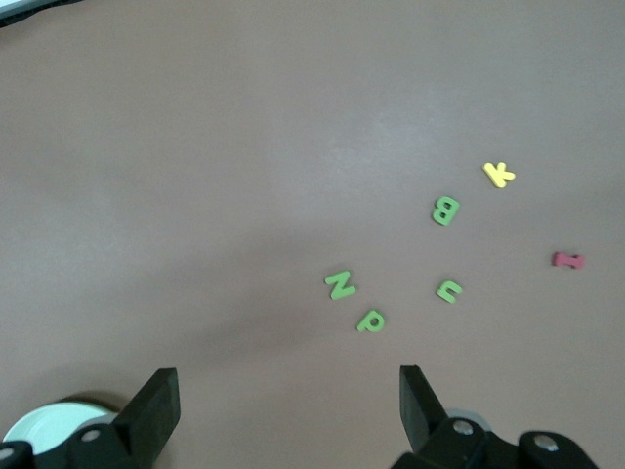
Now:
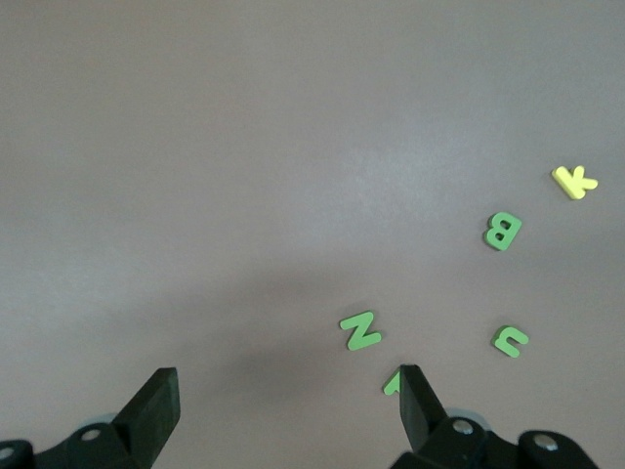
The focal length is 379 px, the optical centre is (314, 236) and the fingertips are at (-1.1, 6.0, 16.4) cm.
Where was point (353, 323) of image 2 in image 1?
[335, 279]
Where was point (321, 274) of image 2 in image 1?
[310, 242]
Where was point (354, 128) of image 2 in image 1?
[335, 131]
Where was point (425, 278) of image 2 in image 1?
[388, 246]
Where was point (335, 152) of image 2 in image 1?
[321, 150]
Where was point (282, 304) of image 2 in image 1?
[280, 265]
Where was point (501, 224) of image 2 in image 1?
[444, 205]
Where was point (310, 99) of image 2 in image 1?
[300, 106]
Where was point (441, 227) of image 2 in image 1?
[401, 207]
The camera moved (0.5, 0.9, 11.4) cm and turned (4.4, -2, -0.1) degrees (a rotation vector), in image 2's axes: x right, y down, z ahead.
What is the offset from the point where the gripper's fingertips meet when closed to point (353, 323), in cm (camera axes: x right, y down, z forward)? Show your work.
Match in image 1: (335, 279)
Lens distortion: small
With the camera's turn undone = (335, 279) rotated by (-4.4, 2, 0.1) degrees = (349, 309)
Parallax in y = 309 - 323 = -14 px
Pixels from centre = 309 - 236 = 73 px
Depth = (focal length * move down - pixels from centre * move ahead) / parallax = (379 * 0.9 - 73 * 11.4) / (-14) = (341.1 - 832.2) / (-14) = -491.1 / (-14) = 35.1 cm
Right of the camera = (x - centre x) * depth / focal length = (353 - 314) * 35.1 / 379 = 3.6 cm
Down from the camera = (y - centre y) * depth / focal length = (323 - 236) * 35.1 / 379 = 8.1 cm
From the fingertips = (right, down, depth) - fingertips = (3.6, 8.1, 35.1) - (-1.1, 6.0, 16.4) = (4.7, 2.1, 18.7) cm
Between the fingers? no
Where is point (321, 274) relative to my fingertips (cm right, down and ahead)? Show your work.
Match in image 1: (310, 242)
Lens distortion: small
With the camera's turn undone = (310, 242) rotated by (-4.4, 2, 0.1) degrees = (323, 271)
Parallax in y = 271 - 274 = -3 px, too small to triangulate
Estimated depth: about 35.2 cm
Right of the camera = (x - centre x) * depth / focal length = (321 - 314) * 35.2 / 379 = 0.7 cm
Down from the camera = (y - centre y) * depth / focal length = (274 - 236) * 35.2 / 379 = 3.5 cm
From the fingertips = (right, down, depth) - fingertips = (0.7, 3.5, 35.2) - (-1.1, 6.0, 16.4) = (1.8, -2.5, 18.8) cm
Between the fingers? no
